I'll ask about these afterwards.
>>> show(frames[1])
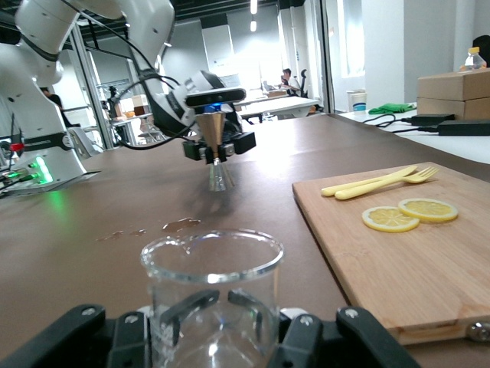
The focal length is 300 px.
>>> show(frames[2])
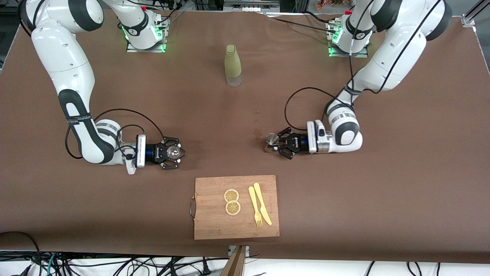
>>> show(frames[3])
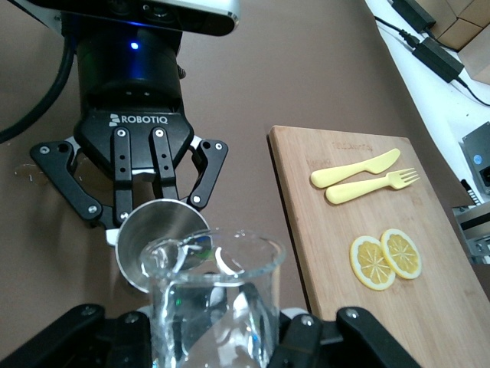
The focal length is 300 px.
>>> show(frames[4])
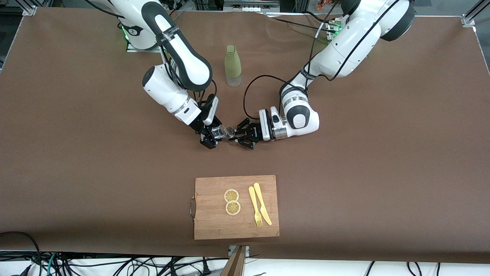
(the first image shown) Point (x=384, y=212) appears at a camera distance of 0.341 metres.
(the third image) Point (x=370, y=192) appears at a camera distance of 0.369 metres.
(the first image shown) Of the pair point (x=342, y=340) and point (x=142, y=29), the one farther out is point (x=142, y=29).
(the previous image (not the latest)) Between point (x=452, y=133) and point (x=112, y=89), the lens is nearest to point (x=112, y=89).
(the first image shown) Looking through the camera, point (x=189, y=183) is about 0.669 metres away.
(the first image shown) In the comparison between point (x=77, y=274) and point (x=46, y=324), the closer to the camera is point (x=46, y=324).
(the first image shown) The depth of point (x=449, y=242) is 0.272 metres.
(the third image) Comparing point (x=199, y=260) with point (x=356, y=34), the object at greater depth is point (x=356, y=34).
